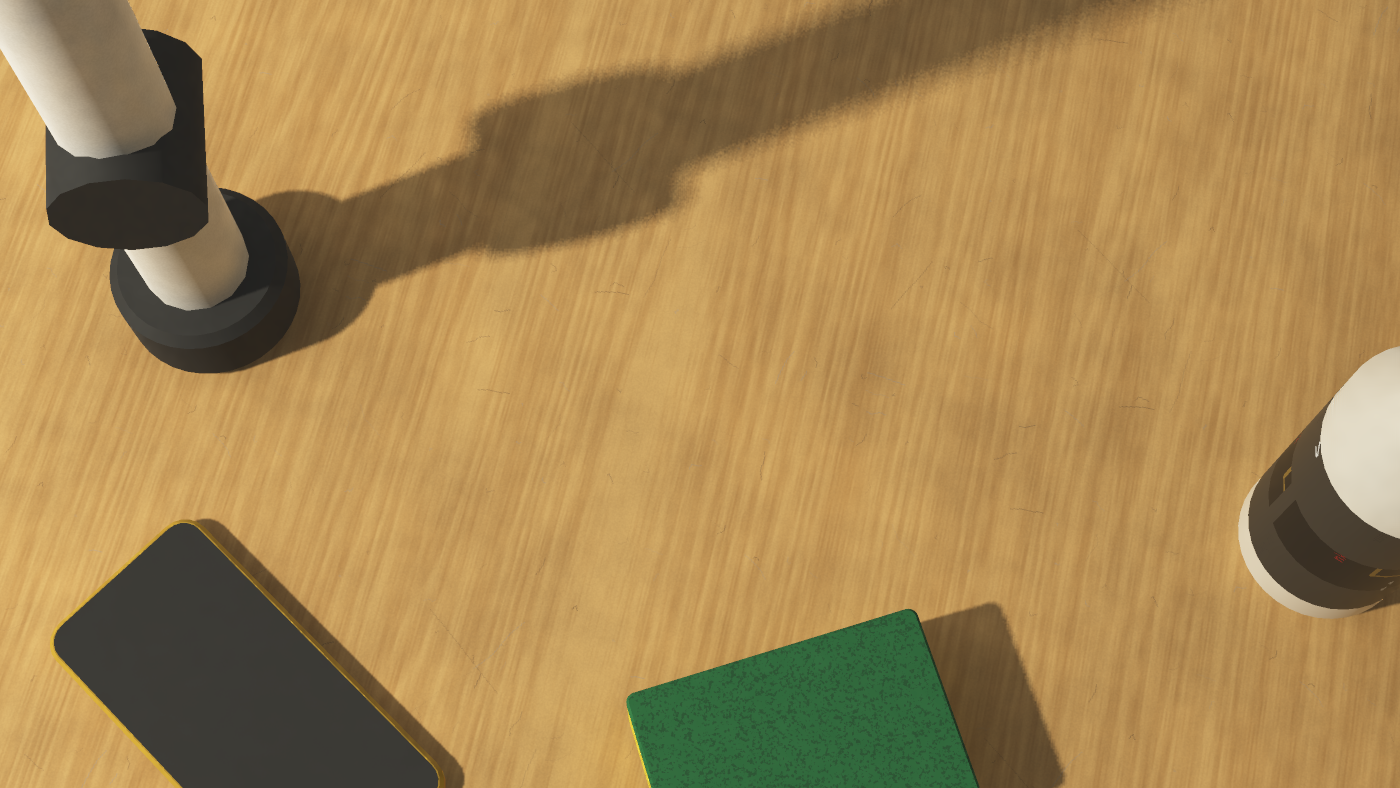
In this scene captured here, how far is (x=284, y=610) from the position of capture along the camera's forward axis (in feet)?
2.465

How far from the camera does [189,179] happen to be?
657mm

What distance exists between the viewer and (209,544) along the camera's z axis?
29.89 inches

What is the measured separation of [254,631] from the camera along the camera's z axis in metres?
0.747

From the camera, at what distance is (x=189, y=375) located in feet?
2.600

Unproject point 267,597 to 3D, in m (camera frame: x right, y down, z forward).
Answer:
(-0.167, 0.078, 0.752)

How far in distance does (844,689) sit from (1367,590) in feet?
0.644

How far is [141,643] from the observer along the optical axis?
745 millimetres

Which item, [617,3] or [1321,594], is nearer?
[1321,594]

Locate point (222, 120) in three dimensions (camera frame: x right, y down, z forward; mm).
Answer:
(-204, -117, 833)

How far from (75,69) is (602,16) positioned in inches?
12.05

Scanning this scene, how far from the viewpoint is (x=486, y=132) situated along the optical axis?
2.730 ft

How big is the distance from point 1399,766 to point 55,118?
1.762 ft

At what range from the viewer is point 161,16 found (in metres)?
0.851

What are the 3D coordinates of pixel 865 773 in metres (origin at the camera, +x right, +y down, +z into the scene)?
(0.060, 0.137, 0.706)

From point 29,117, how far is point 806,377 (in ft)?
1.149

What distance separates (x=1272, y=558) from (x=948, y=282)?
17.2 cm

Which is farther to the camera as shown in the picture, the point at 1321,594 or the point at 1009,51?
the point at 1009,51

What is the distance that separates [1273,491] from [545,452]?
0.923 feet

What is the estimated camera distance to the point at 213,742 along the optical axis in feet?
2.403
